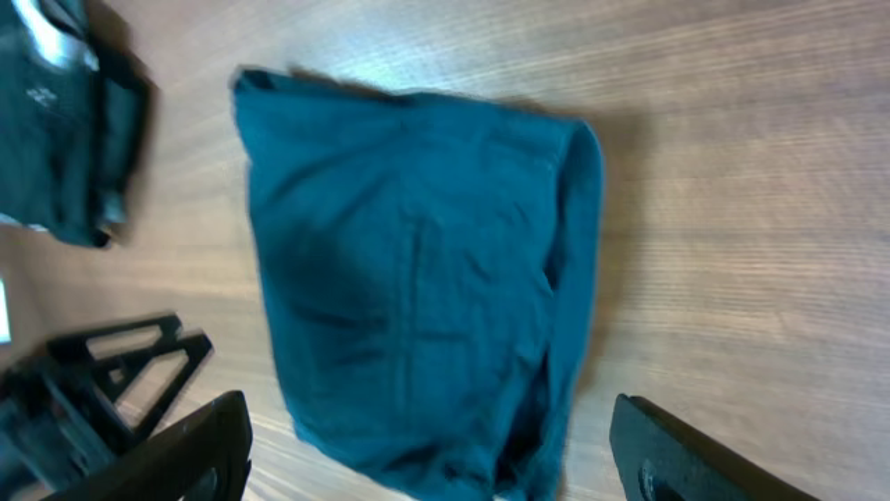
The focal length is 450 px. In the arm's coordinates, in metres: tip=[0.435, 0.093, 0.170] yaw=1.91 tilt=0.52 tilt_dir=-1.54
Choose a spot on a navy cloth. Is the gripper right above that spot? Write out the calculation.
Navy cloth: pixel (427, 192)
Spot straight below the gripper: (590, 244)
Gap right in the picture ≈ -0.096 m
Gap up in the picture ≈ 0.018 m
Picture right, in the arm's axes = (cos(yaw), sin(yaw)) = (cos(1.91), sin(1.91)) = (-0.333, 0.943)
Picture up, in the arm's axes = (-sin(yaw), cos(yaw)) = (-0.943, -0.333)
Move = gap right × picture right + gap up × picture up = -0.096 × (-0.333, 0.943) + 0.018 × (-0.943, -0.333) = (0.015, -0.097) m
Target = tip + move = (0.435, 0.093) + (0.015, -0.097) = (0.450, -0.004) m
Distance to move = √(0.015² + (-0.097)²) = 0.098 m
Lined up (within 0.02 m)? 0.098 ≥ 0.02, so no
